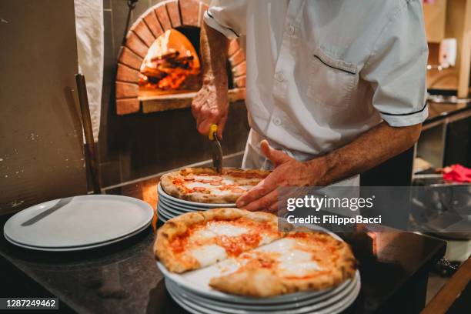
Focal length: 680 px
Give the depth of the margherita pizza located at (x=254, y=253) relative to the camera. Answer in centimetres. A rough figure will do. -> Approximately 102 centimeters
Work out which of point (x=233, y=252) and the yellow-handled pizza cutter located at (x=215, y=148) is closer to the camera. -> Point (x=233, y=252)
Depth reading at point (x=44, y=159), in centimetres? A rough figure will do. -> Approximately 133 centimeters
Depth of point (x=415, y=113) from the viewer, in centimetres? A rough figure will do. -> Approximately 131 centimeters
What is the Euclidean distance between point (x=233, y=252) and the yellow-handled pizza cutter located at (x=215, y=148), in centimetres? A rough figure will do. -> Approximately 42 centimeters
